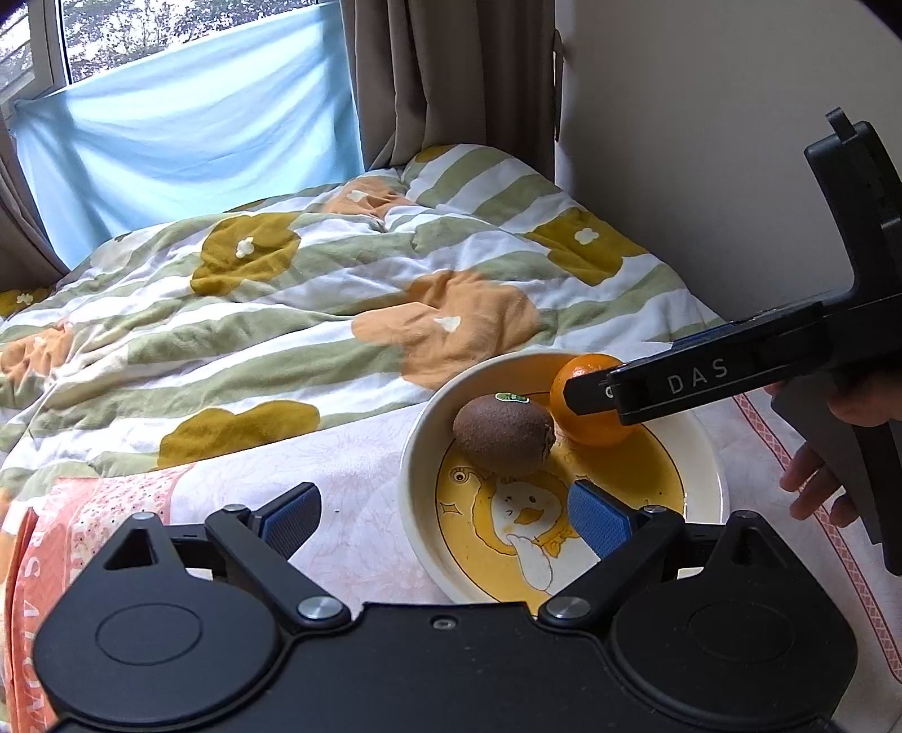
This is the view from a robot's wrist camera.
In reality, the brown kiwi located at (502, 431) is 0.06 m wide.
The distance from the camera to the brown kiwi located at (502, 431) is 0.23 m.
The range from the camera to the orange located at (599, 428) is 0.24 m.
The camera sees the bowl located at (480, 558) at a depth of 0.22 m.
